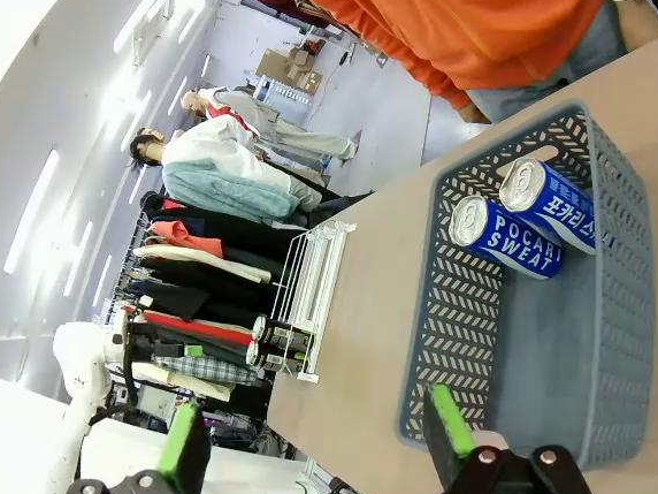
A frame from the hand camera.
- distance camera to point (364,453) (m): 0.663
- farther object (point (194,267) | the basket at (582,365)): point (194,267)
- camera range to point (632,88) (m): 0.369
